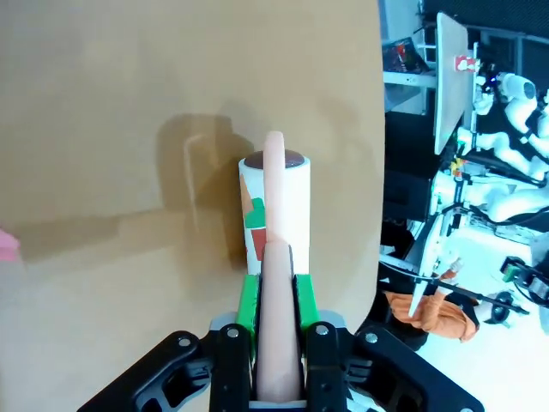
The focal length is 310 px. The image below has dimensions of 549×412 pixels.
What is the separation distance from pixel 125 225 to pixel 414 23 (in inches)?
153.46

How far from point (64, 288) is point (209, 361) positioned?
0.309 ft

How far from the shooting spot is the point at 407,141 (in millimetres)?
1552

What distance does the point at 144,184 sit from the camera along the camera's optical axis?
0.160m

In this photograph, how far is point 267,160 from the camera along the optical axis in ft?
0.516

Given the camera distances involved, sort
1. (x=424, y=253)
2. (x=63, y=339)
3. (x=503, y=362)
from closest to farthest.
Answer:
(x=63, y=339)
(x=424, y=253)
(x=503, y=362)

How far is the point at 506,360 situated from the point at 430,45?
11.640ft

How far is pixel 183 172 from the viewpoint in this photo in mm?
178

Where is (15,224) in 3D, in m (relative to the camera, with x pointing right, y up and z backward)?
(-0.118, -0.006, -0.107)

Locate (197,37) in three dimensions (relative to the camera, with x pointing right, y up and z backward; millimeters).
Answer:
(-44, 101, -158)

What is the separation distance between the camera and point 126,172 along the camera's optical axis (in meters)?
0.149

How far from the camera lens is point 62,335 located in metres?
0.134

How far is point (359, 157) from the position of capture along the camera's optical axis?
14.69 inches

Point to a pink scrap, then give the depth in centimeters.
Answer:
(8, 244), 10.5 centimeters

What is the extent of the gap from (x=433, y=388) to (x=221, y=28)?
8.18 inches

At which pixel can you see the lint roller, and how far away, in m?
(274,197), 0.156 m

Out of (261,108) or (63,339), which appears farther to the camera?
(261,108)

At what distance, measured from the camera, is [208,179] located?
195 mm

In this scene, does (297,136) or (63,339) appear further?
(297,136)

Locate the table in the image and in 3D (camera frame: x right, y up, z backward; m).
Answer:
[102, 103], at (-0.083, 0.052, -0.128)
